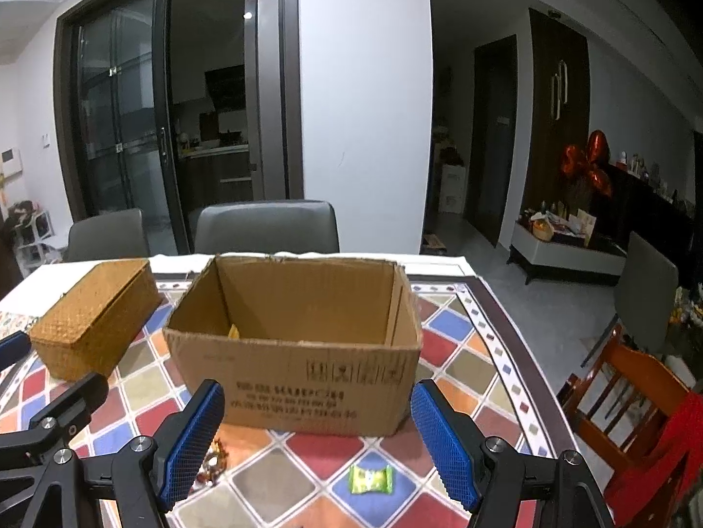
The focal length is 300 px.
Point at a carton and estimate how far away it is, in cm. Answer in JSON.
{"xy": [325, 352], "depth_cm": 23.3}
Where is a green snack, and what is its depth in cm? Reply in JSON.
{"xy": [363, 479], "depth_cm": 26.2}
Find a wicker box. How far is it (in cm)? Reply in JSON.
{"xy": [84, 334], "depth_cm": 33.2}
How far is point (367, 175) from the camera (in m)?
1.298
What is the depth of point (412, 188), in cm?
131.3
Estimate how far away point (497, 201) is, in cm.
240.9
